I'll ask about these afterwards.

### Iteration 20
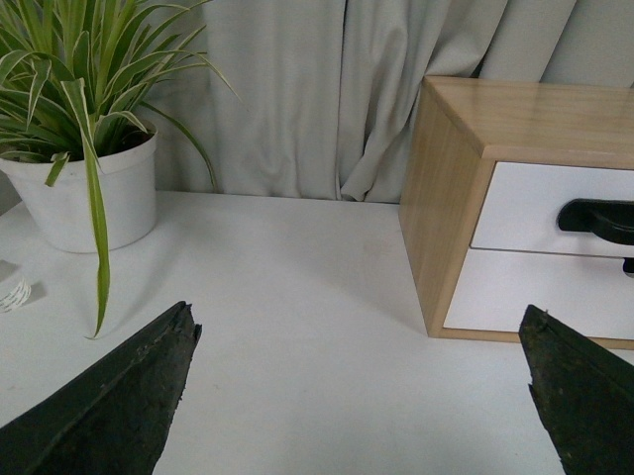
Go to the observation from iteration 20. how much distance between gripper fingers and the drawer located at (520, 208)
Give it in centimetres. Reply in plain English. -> The separation between the fingertips and the drawer located at (520, 208) measures 26.5 centimeters.

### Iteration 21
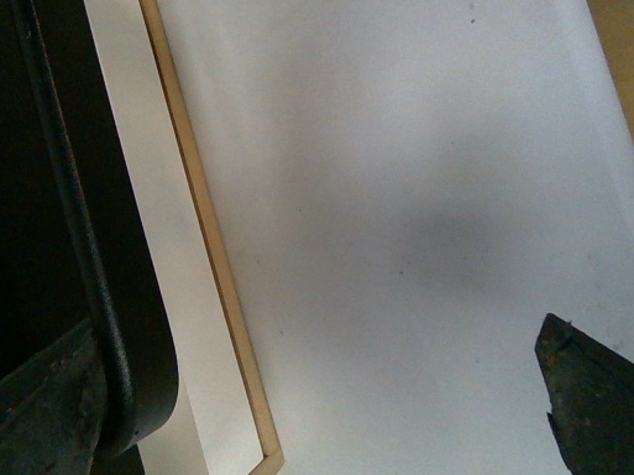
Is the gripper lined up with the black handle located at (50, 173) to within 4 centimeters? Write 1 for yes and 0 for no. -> 0
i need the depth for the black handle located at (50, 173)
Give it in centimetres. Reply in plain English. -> In camera coordinates, the black handle located at (50, 173) has a depth of 9.2 centimeters.
